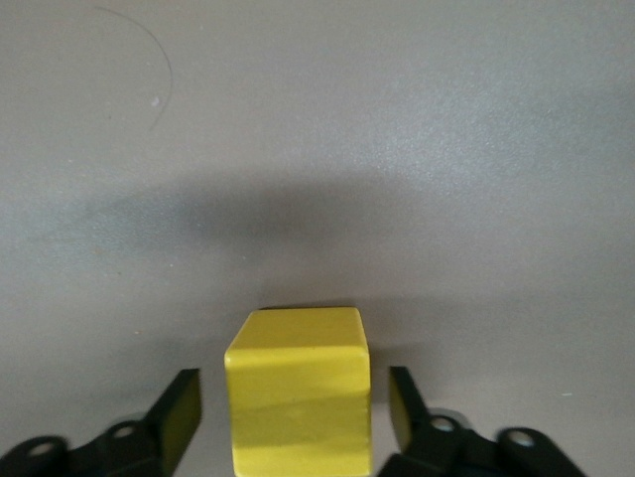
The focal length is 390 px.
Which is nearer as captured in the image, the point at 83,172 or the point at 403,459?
the point at 403,459

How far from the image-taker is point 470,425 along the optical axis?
0.584 feet

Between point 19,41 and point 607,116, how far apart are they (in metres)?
0.26

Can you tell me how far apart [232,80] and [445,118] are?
0.09m

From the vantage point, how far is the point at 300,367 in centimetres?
12.7

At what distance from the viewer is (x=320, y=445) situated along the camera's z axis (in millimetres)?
128

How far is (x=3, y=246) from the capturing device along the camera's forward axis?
0.18 meters

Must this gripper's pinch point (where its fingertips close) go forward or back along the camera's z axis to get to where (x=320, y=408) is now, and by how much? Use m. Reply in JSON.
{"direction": "back", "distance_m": 0.037}

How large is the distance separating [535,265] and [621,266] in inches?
1.41

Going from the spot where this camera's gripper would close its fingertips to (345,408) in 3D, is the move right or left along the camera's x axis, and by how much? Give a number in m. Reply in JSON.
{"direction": "right", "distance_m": 0.019}

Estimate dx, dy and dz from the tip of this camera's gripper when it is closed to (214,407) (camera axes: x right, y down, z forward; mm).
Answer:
(-41, 23, 24)

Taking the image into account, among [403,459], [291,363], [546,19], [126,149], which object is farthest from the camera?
[126,149]

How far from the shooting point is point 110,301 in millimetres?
184

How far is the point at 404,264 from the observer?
6.70 inches

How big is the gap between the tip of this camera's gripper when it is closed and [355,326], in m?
0.04

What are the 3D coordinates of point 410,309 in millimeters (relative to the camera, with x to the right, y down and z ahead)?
(41, 31, 173)

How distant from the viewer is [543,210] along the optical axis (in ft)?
0.53

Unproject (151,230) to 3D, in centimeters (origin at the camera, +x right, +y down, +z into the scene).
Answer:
(-7.8, -0.5, 17.8)

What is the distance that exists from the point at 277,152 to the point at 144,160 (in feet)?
0.20

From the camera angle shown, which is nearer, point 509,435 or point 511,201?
point 509,435

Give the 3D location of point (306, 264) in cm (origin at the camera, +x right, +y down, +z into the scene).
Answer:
(-0.6, 1.1, 17.4)

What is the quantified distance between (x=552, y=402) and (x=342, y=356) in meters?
0.12

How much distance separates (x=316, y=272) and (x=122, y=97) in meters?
0.12

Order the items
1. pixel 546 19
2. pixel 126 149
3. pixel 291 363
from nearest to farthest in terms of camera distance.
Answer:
pixel 291 363, pixel 546 19, pixel 126 149

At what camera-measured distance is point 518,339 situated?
17.0 centimetres

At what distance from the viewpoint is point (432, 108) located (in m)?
0.16
